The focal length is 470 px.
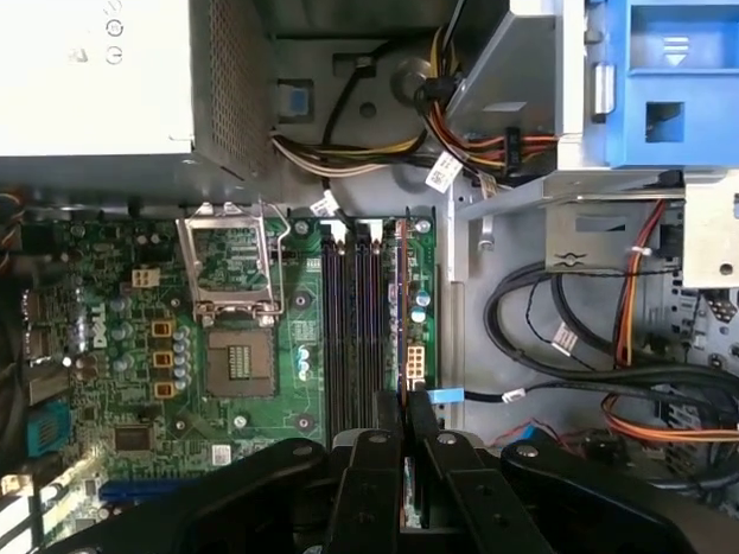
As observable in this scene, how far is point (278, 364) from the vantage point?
0.28 metres

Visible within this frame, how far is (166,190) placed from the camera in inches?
8.42

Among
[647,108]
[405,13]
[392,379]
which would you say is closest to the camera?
[647,108]

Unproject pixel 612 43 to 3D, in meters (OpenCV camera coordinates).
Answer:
(0.067, -0.065, 0.129)

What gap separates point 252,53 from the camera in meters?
0.21

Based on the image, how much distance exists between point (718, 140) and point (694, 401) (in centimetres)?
18.0

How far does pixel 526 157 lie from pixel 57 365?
0.30 meters

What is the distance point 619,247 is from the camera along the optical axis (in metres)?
0.24

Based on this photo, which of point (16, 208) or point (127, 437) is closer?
point (16, 208)

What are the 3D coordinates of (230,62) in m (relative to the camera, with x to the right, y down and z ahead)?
(-0.052, -0.081, 0.176)

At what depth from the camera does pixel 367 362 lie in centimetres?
27.7

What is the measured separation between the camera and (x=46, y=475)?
270 millimetres

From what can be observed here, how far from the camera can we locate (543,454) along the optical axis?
0.11 m

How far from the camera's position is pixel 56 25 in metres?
0.13

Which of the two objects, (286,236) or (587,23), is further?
(286,236)

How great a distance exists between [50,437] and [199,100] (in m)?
0.23

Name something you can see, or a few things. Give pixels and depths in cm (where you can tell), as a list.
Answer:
- CPU socket [240, 349]: 27.9 cm
- ram [400, 303]

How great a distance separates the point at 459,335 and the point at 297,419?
11.4 centimetres
